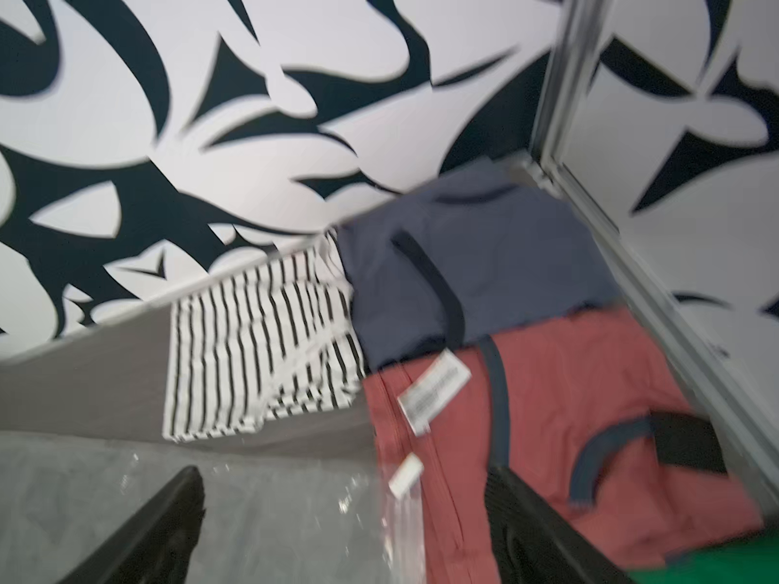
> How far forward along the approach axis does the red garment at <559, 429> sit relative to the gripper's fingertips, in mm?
140
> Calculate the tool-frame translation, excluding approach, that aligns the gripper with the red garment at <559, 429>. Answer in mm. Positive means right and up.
171, -134
